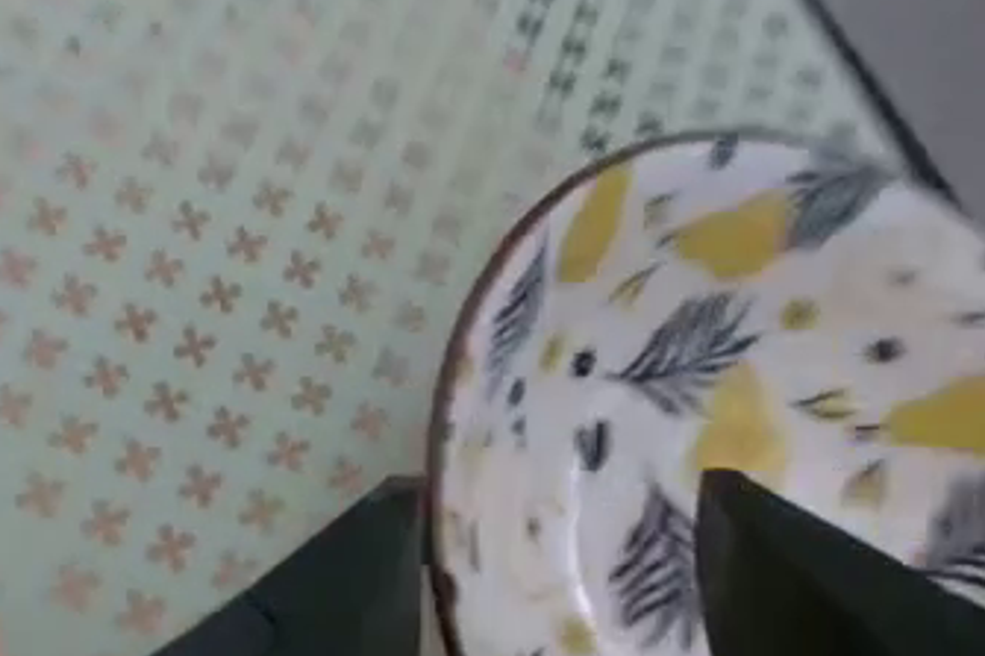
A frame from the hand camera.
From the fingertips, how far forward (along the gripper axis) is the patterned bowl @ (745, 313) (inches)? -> 2.3 in
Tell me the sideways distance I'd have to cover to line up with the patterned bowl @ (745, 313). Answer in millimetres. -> right 38 mm
